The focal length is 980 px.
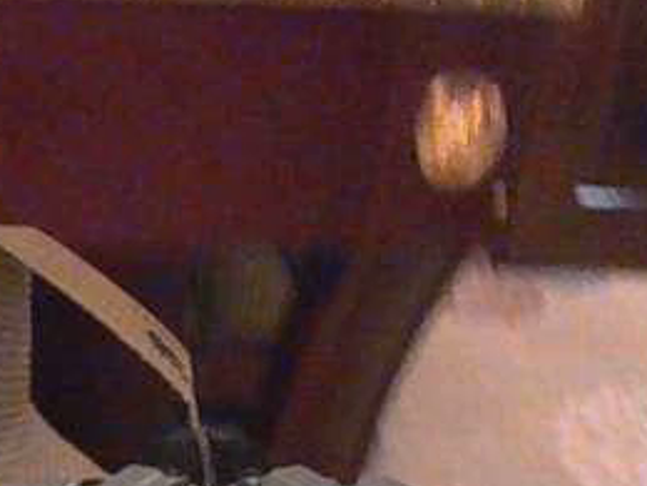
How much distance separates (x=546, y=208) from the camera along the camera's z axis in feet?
6.987

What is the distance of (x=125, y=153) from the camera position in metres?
0.385

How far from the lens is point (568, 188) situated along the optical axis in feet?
6.961

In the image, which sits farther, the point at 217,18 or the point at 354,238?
the point at 354,238

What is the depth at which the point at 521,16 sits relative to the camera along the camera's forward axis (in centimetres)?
42.6

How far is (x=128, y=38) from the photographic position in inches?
14.33

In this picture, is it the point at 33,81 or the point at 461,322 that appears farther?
the point at 461,322

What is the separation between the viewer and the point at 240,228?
422 mm

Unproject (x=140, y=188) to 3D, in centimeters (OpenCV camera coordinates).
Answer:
(-7.5, -2.2, 39.4)

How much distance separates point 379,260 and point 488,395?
1.245 metres

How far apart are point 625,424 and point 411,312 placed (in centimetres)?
124.4

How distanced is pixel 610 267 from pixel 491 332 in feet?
1.507

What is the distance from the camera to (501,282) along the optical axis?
2.094 meters

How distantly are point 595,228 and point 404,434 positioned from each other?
847 millimetres

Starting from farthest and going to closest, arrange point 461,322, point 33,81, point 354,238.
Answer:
point 461,322 > point 354,238 > point 33,81

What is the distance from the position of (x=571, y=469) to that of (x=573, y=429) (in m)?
0.114

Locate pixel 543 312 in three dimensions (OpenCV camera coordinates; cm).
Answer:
(41.9, 13.6, 199.7)

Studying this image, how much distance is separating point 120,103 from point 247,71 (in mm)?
53

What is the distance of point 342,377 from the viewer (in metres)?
0.525

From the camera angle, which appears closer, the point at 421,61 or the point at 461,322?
the point at 421,61

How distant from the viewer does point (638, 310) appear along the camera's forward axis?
2064mm

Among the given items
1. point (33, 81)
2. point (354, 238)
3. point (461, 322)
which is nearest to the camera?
point (33, 81)

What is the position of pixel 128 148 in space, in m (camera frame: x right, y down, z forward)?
(-0.078, -0.038, 0.385)
